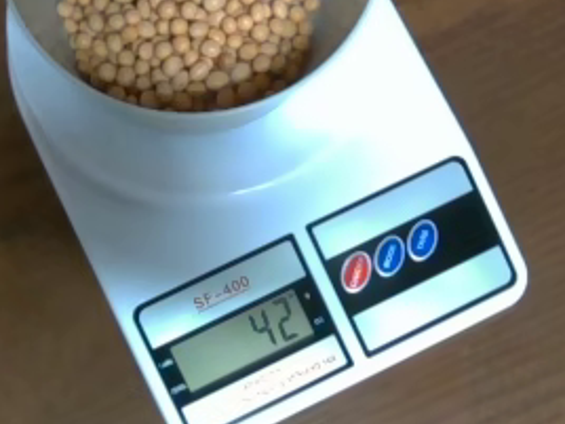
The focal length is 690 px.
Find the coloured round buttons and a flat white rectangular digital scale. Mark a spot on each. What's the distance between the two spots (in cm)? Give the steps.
Coloured round buttons: pixel (393, 254), depth: about 26.1 cm
Flat white rectangular digital scale: pixel (100, 178), depth: about 24.9 cm
Gap across the image: about 11.3 cm
Depth gap = 26.1 - 24.9 = 1.2 cm
Distance = sqrt(gap across the image^2 + depth gap^2) = sqrt(11.3^2 + 1.2^2) = 11.4 cm
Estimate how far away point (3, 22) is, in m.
0.292
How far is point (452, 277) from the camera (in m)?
0.262
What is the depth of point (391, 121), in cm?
26.4
